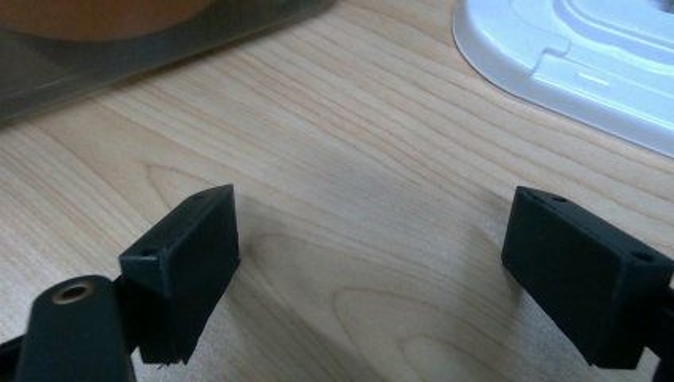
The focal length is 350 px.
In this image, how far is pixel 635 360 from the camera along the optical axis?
6.1 centimetres

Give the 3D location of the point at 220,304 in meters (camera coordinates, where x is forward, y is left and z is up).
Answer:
(0.095, 0.032, -0.032)

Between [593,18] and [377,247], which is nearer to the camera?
[377,247]

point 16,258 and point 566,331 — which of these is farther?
point 16,258

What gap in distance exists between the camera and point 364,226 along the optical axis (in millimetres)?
106

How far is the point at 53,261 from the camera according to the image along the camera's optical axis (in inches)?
3.99

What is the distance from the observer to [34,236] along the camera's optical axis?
10.5cm

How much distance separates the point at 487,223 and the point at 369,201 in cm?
3.7

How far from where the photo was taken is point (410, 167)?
0.116 metres

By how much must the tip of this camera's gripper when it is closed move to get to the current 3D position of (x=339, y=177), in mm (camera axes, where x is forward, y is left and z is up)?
(2, 8, 11)

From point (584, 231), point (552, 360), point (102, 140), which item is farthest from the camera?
point (102, 140)

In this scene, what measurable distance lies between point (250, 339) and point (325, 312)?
0.021m

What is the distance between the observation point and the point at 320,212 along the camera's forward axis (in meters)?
0.109

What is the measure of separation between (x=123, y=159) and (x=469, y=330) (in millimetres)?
122

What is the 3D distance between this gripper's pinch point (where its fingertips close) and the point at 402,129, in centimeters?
3.4

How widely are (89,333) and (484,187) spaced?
10.7cm

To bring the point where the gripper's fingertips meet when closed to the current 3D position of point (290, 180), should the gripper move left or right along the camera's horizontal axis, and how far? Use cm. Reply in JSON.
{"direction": "left", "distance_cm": 2.4}

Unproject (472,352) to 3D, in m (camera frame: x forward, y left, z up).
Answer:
(0.089, -0.035, -0.042)

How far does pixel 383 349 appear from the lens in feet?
0.295

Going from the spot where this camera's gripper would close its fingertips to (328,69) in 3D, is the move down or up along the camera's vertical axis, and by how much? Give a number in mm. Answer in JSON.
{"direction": "up", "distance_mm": 55}

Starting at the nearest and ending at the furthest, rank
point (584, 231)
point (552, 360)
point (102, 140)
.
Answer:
point (584, 231) → point (552, 360) → point (102, 140)

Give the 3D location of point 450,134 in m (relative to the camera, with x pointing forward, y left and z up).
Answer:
(0.122, -0.040, 0.020)

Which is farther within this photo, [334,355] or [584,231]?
[334,355]

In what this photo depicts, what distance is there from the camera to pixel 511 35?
13.0 cm

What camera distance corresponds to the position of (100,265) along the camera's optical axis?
0.101 m

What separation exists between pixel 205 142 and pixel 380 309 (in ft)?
0.265
